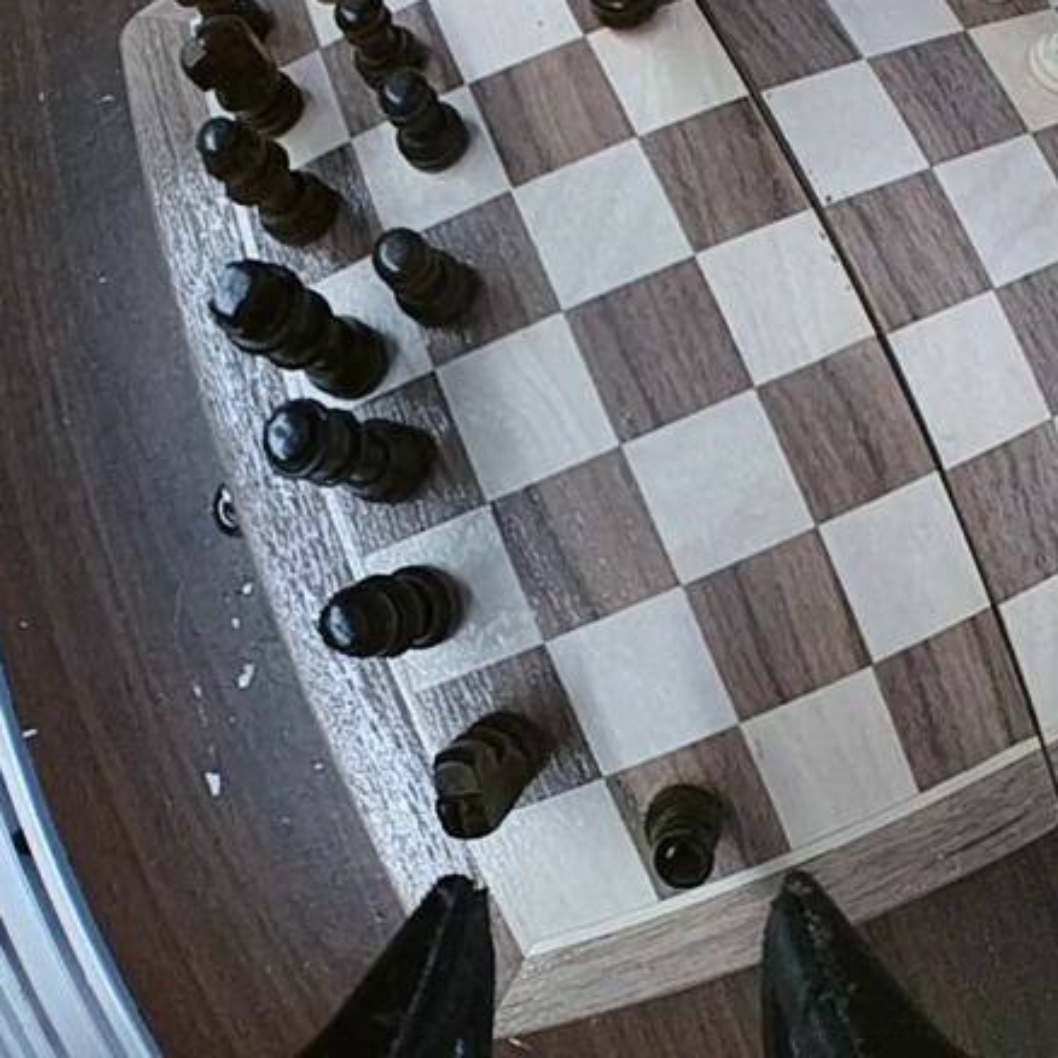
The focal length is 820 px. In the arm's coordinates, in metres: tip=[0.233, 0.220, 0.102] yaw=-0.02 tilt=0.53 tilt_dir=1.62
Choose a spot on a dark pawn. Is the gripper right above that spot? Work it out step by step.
Dark pawn: pixel (682, 832)
Where the gripper would land: (638, 780)
Offset right in the picture ≈ 0.009 m
Offset up in the picture ≈ -0.004 m
Picture right, in the arm's axes = (cos(yaw), sin(yaw)) = (cos(-0.02), sin(-0.02)) = (1.000, -0.020)
Picture up, in the arm's axes = (-sin(yaw), cos(yaw)) = (0.020, 1.000)
Move = offset right × picture right + offset up × picture up = 0.009 × (1.000, -0.020) + (-0.004) × (0.020, 1.000) = (0.009, -0.004) m
Target = tip + move = (0.233, 0.220) + (0.009, -0.004) = (0.242, 0.216) m
Length of the move = √(0.009² + (-0.004)²) = 0.010 m
Lined up (within 0.02 m)? 0.010 < 0.02, so yes
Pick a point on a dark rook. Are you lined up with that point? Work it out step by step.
Dark rook: pixel (484, 771)
Where the gripper would land: (638, 780)
Offset right in the picture ≈ -0.024 m
Offset up in the picture ≈ 0.010 m
Picture right, in the arm's axes = (cos(yaw), sin(yaw)) = (cos(-0.02), sin(-0.02)) = (1.000, -0.020)
Picture up, in the arm's axes = (-sin(yaw), cos(yaw)) = (0.020, 1.000)
Move = offset right × picture right + offset up × picture up = -0.024 × (1.000, -0.020) + 0.010 × (0.020, 1.000) = (-0.024, 0.010) m
Target = tip + move = (0.233, 0.220) + (-0.024, 0.010) = (0.209, 0.230) m
Length of the move = √((-0.024)² + 0.010²) = 0.026 m
Lined up (within 0.02 m)? 0.026 ≥ 0.02, so no
